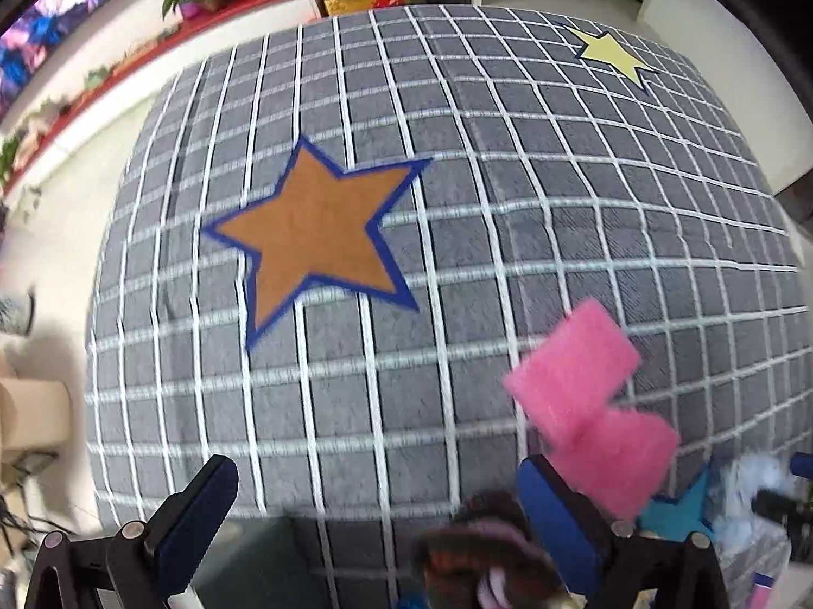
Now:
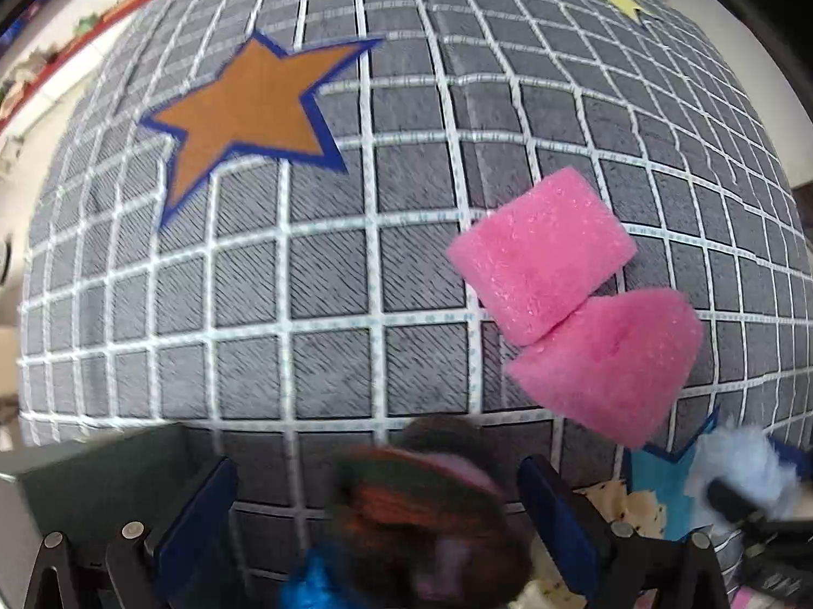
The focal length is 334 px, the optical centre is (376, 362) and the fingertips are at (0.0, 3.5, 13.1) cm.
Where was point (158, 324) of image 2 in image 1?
[257, 432]
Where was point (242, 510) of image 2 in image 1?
[340, 576]
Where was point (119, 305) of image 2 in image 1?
[212, 411]
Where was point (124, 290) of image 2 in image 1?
[215, 399]
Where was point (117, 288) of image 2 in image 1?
[207, 396]
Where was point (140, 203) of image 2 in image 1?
[221, 319]
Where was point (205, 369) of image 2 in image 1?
[309, 472]
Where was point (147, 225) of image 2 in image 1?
[232, 342]
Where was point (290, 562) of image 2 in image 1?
out of view
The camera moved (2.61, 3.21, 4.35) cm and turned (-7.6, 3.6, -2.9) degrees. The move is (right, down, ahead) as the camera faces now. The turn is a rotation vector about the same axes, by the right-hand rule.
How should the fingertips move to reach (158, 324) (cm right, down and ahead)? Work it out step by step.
In image 1: (257, 432)
Lens distortion: too large to triangulate
Depth by eye: about 13.8 cm
Right of the camera: about -10.7 cm
Down from the camera: about -1.9 cm
From the fingertips = (right, down, depth) - fingertips = (-10.7, -1.9, 13.8) - (0.0, 3.5, 13.1) = (-10.7, -5.4, 0.7) cm
Between the fingers? no
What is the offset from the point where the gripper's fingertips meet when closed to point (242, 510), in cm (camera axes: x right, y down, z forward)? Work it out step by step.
In image 1: (340, 576)
Lens distortion: too large to triangulate
Depth by eye: about 13.8 cm
Right of the camera: about -6.3 cm
Down from the camera: about 7.0 cm
From the fingertips = (right, down, depth) - fingertips = (-6.3, 7.0, 13.8) - (0.0, 3.5, 13.1) = (-6.3, 3.5, 0.7) cm
Between the fingers? no
